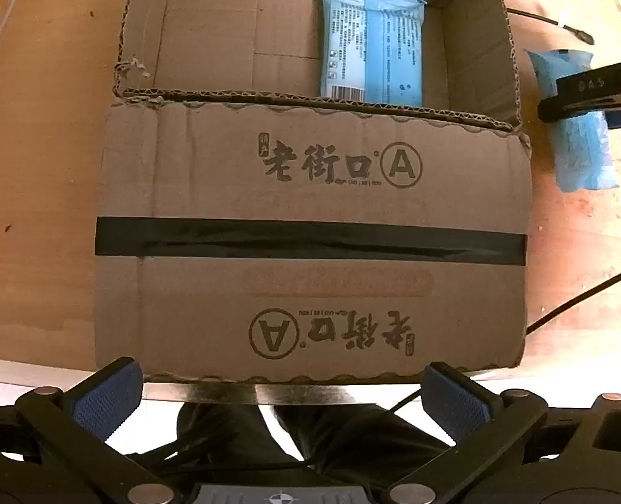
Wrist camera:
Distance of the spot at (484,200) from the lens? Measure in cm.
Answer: 22.2 centimetres
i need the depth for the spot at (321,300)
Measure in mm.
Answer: 204 millimetres
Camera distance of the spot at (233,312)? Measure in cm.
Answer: 19.5 centimetres
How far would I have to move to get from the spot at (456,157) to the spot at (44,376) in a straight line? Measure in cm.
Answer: 29.3 centimetres
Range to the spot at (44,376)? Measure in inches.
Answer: 10.1 inches
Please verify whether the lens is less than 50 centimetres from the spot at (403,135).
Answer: Yes
